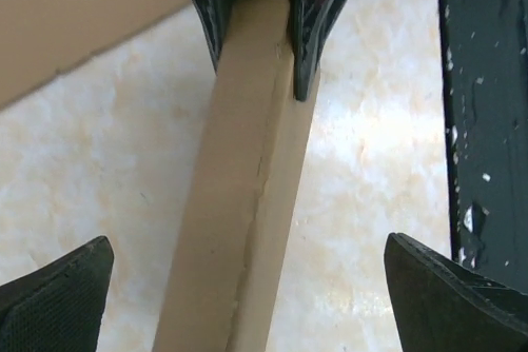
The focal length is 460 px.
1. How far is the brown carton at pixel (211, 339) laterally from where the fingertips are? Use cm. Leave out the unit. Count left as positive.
1.4
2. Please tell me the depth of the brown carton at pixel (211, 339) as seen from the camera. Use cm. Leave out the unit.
16.3
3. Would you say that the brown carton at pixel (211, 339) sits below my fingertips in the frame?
yes
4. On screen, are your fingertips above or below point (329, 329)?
above
